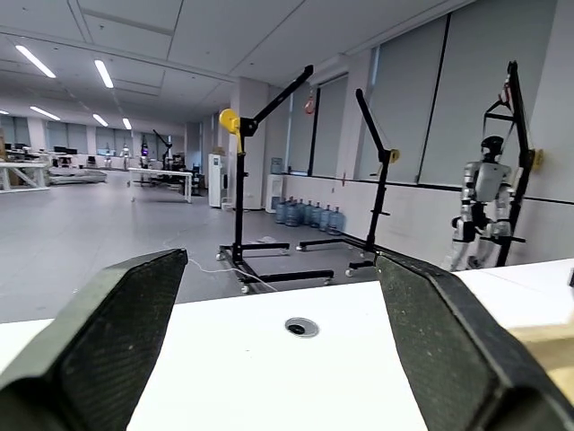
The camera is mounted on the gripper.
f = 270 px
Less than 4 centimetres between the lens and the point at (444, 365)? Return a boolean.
false
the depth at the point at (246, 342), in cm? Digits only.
40.2
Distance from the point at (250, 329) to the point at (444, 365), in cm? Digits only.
40.6
